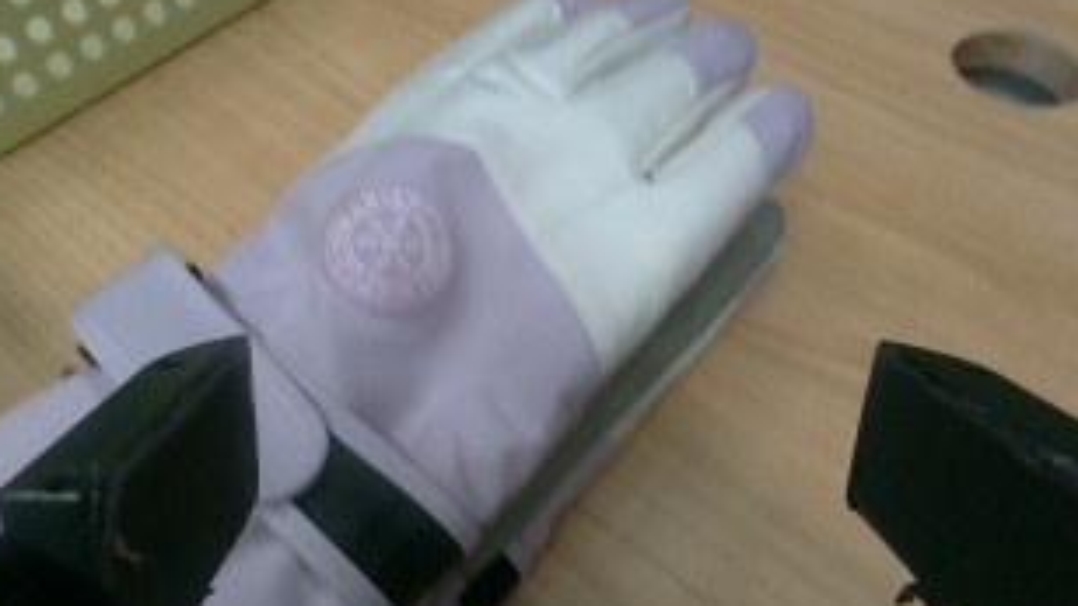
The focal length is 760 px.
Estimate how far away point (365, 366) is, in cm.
15.6
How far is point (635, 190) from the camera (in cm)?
18.0
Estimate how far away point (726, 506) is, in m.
0.205
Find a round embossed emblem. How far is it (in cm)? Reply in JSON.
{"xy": [386, 246], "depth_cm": 16.0}
